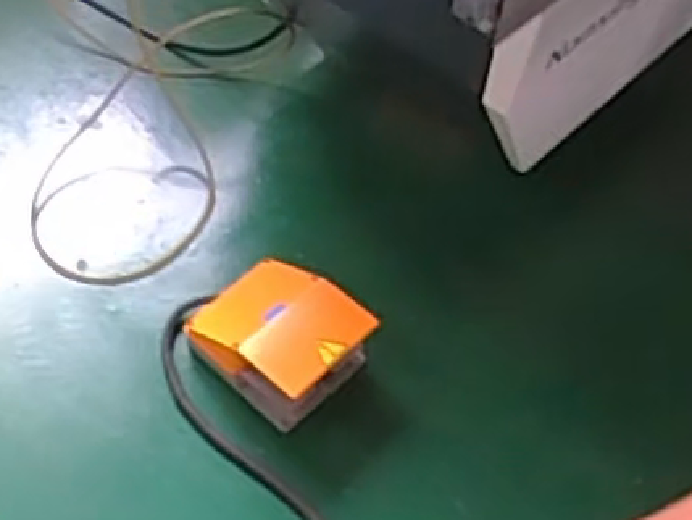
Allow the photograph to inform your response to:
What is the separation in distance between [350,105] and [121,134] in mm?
409

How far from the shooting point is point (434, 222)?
1.840 meters

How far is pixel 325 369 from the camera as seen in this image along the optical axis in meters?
1.512

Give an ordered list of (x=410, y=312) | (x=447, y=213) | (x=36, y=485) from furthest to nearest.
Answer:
(x=447, y=213)
(x=410, y=312)
(x=36, y=485)

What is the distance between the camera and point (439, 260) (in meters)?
1.772

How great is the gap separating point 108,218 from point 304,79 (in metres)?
0.444

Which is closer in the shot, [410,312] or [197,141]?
[410,312]

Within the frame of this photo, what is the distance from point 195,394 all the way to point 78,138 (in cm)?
55.2

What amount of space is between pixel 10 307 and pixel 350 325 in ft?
1.743

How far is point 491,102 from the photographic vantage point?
1.445 meters

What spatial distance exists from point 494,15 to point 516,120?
67.0 cm

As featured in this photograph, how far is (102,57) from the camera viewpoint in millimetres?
1972

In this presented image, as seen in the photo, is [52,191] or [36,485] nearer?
[36,485]

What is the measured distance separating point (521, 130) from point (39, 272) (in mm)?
764

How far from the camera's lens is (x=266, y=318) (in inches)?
60.98

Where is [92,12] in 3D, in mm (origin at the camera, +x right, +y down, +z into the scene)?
(-489, -478, 2037)

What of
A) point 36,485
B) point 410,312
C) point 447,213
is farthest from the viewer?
point 447,213

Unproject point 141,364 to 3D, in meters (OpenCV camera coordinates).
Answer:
(-0.304, 0.153, 1.583)

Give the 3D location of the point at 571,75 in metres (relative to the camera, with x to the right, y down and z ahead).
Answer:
(0.296, -0.250, 1.526)

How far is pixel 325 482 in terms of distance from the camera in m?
1.511

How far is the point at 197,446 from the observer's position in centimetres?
152.3

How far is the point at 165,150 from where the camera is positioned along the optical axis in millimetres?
1877
